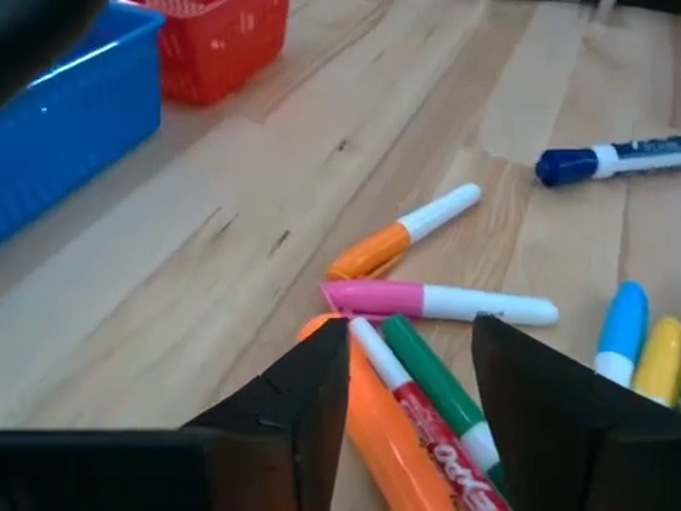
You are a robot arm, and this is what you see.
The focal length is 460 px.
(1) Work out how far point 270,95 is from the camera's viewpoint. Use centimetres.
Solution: Depth: 28.8 centimetres.
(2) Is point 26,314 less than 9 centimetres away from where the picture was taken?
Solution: no
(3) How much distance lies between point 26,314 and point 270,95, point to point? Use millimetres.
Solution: Around 180 millimetres.
